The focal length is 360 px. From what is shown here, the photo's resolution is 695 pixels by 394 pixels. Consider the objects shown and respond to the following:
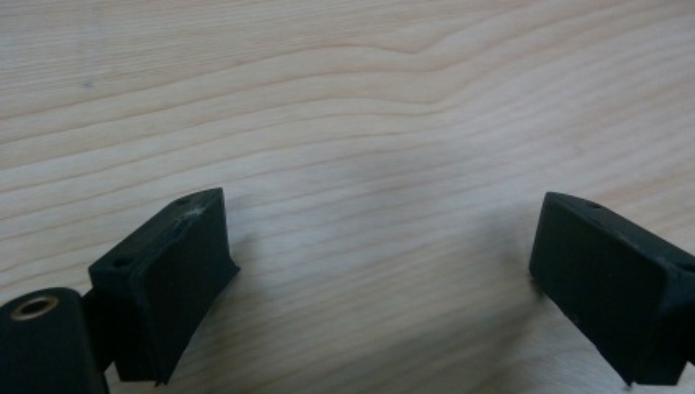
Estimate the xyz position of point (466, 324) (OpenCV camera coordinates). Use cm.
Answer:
(3.2, 3.4, 9.4)

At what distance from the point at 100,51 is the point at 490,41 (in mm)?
153

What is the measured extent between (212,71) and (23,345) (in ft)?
0.350

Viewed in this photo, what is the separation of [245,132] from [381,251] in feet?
0.201

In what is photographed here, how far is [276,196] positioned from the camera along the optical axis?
0.110 meters

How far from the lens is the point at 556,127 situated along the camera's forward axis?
12.3 cm

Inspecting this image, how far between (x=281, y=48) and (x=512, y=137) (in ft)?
0.301

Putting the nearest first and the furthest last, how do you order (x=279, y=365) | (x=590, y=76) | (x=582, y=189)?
(x=279, y=365) → (x=582, y=189) → (x=590, y=76)

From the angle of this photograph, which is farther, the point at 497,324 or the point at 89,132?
the point at 89,132

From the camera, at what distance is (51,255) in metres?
0.102

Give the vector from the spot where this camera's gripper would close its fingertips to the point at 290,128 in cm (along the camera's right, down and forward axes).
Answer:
(-2.9, -3.1, 0.8)

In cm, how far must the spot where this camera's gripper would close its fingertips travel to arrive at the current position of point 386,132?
3.1

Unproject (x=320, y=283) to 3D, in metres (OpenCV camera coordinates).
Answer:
(-0.008, 0.024, 0.099)

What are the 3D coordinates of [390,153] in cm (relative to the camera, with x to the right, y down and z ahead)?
(1.4, -1.4, 11.8)

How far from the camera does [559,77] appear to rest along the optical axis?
132mm

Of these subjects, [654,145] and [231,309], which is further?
[654,145]

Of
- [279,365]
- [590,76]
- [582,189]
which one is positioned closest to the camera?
[279,365]

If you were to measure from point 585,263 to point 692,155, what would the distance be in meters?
0.085

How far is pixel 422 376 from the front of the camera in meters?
0.089

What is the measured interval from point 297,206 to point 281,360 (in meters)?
0.043

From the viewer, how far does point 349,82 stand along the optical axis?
131 millimetres

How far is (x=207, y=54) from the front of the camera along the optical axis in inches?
5.37

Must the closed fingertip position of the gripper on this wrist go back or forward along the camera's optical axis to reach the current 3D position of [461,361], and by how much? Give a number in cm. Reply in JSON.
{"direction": "back", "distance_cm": 2.3}

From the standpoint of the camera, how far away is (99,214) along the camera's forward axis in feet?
0.352

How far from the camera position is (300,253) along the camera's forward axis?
103 mm

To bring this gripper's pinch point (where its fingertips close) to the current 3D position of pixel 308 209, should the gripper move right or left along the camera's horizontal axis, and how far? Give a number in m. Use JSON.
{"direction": "left", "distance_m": 0.021}
